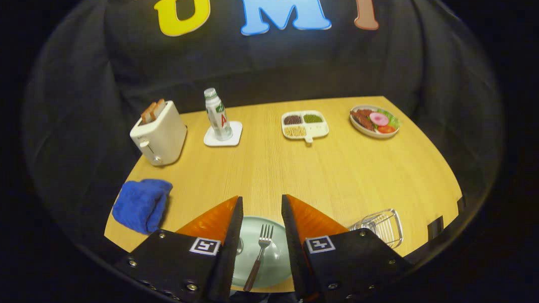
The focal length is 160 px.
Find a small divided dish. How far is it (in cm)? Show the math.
Location: (298, 129)
Edge pixels: (281, 127), (328, 127)
Size in the image = 328 - 281 = 47 px
True size ~ 15.5 cm
Distance from the camera = focal length * true size / size in the image = 160 * 15.5 / 47 = 52.8 cm
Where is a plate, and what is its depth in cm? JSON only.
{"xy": [381, 135], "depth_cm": 41.9}
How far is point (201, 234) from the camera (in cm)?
7.4
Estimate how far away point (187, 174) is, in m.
0.409
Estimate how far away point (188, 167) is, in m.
0.431
